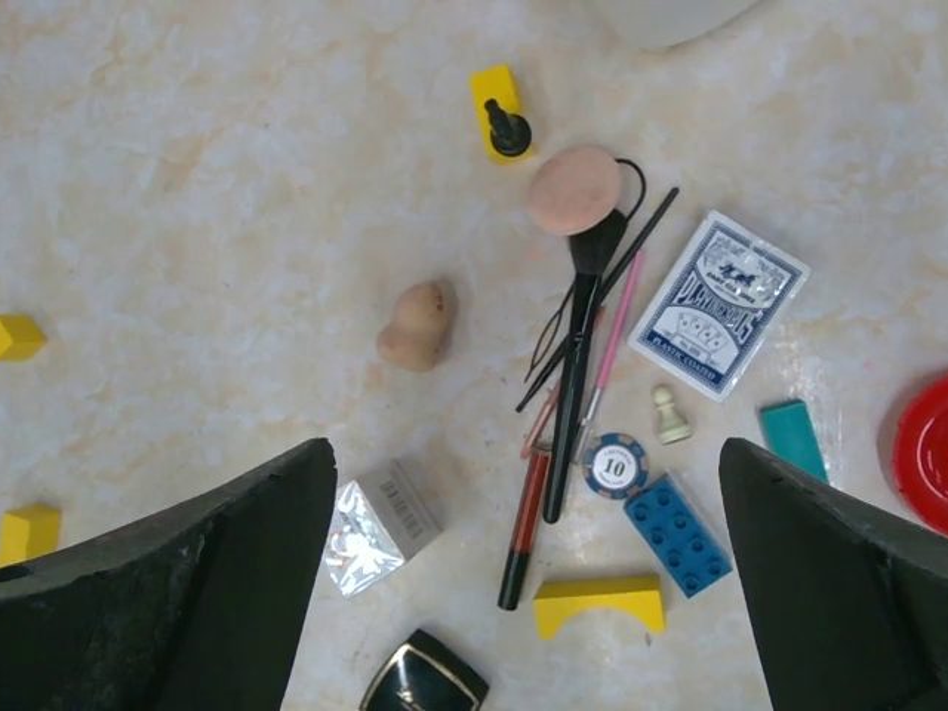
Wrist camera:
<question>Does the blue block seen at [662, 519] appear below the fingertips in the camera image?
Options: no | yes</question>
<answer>yes</answer>
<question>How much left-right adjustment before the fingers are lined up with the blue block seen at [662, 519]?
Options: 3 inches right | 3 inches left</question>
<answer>3 inches right</answer>
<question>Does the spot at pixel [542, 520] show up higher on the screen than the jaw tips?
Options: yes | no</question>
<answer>no</answer>
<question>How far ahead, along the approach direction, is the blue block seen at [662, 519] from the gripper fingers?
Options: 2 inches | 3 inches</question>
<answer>3 inches</answer>
